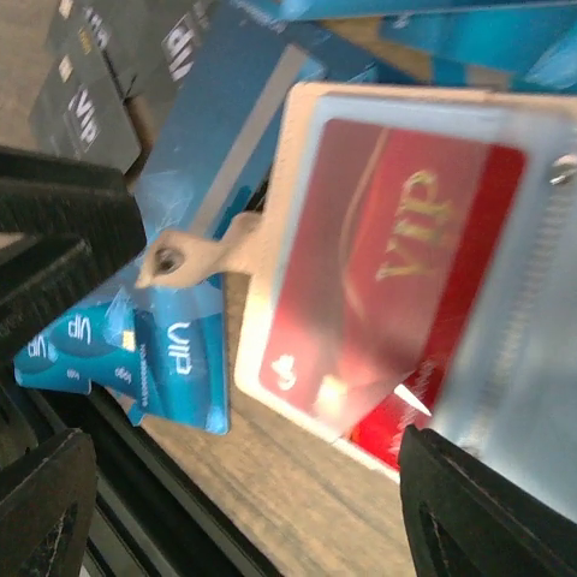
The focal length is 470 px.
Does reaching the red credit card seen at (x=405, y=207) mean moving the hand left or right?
Right.
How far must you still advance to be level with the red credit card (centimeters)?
4.6 centimetres.
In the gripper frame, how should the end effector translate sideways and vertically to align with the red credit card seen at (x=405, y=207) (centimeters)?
4.0 centimetres to the right, 4.0 centimetres up.
